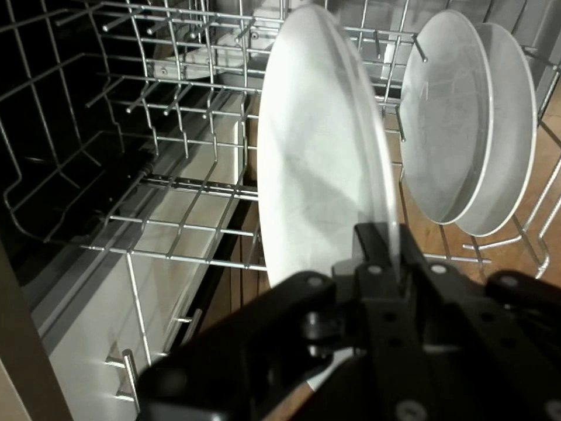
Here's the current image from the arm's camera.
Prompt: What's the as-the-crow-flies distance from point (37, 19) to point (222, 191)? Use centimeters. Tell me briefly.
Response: 26.1cm or so.

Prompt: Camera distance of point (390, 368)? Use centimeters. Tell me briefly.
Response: Roughly 7.8cm.

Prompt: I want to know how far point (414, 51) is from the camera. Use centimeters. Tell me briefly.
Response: Maybe 43.6cm.

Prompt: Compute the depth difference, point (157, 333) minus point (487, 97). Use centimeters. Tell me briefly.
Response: Around 43.1cm, I think.

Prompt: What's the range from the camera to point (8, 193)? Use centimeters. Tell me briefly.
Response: I'd estimate 46.0cm.

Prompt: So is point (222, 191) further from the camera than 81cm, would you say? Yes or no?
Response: no

